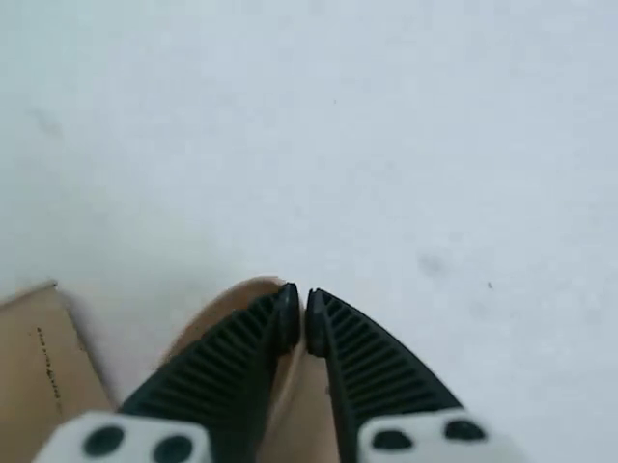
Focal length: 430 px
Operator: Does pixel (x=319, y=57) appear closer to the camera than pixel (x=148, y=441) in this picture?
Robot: no
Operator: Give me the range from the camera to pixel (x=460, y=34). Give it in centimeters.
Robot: 22.5 cm
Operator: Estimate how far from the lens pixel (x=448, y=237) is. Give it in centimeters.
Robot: 22.8 cm
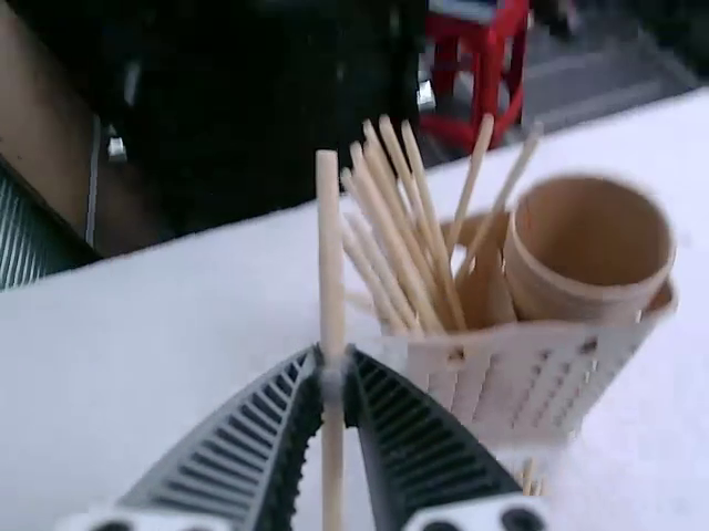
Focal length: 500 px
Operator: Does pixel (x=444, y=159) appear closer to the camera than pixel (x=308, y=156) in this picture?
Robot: no
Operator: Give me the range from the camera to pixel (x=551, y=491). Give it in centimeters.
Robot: 33.8 cm
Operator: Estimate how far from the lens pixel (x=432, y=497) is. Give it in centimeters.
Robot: 8.4 cm
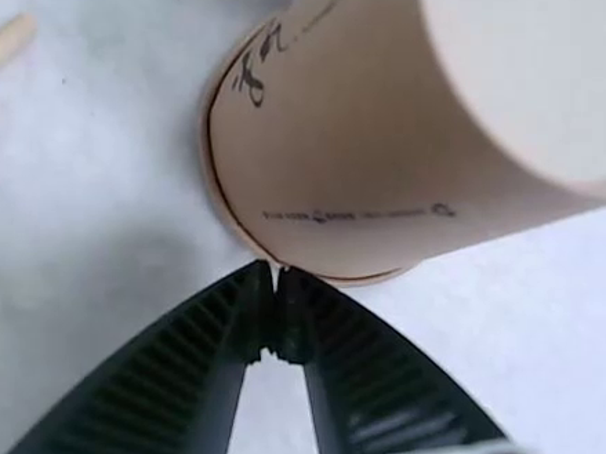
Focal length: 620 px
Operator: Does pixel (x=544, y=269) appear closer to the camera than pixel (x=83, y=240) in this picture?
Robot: no
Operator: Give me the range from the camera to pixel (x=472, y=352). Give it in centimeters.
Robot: 15.5 cm
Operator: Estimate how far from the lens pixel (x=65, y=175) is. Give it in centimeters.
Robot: 13.2 cm
